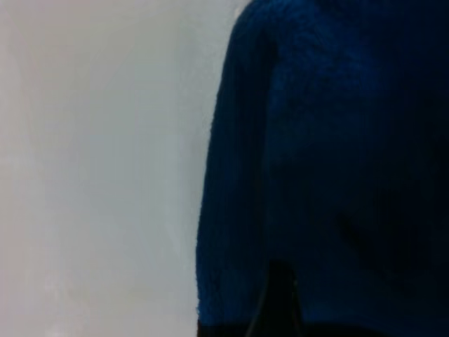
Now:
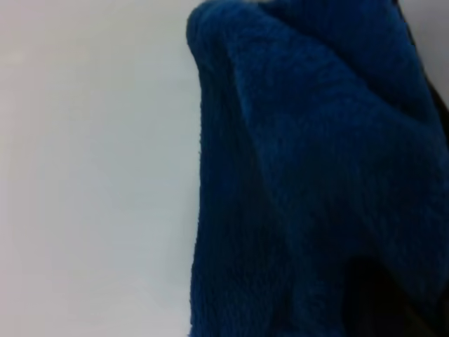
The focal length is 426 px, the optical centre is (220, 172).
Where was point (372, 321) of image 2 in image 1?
on the gripper
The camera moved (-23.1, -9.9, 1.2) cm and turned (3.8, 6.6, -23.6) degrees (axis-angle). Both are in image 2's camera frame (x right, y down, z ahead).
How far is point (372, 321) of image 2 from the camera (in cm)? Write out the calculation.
Same point in image 1: it moves with the camera, so can't triangulate
Depth by eye ≈ 9.2 cm
